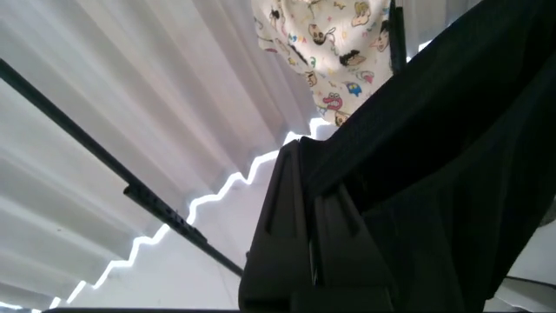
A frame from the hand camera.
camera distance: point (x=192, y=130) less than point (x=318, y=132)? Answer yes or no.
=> yes
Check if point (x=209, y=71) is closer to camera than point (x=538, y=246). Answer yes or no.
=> no
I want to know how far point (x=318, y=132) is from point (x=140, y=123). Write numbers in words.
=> three feet
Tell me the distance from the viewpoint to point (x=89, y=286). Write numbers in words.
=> five feet
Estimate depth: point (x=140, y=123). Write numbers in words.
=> four feet
